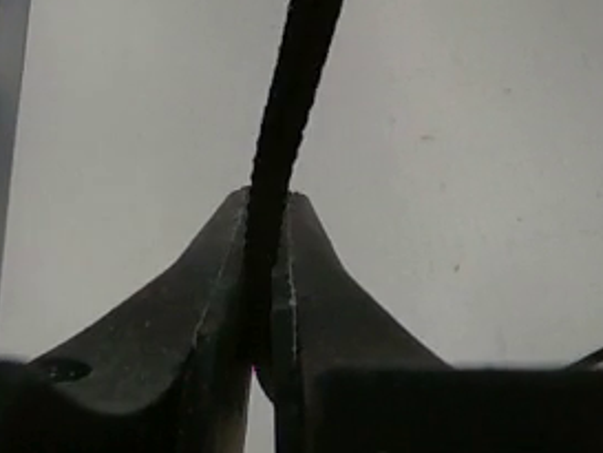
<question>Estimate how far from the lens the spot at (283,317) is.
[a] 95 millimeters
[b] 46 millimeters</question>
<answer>a</answer>
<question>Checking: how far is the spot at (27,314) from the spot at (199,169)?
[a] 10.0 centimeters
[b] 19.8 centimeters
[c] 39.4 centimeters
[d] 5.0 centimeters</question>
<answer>a</answer>
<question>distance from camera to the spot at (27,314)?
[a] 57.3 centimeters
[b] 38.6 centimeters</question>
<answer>b</answer>
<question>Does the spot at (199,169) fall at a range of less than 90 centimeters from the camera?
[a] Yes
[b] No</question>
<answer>a</answer>
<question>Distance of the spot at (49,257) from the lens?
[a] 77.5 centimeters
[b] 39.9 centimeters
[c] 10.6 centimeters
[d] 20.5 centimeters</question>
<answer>b</answer>
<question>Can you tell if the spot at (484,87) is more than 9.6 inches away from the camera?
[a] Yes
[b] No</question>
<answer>a</answer>
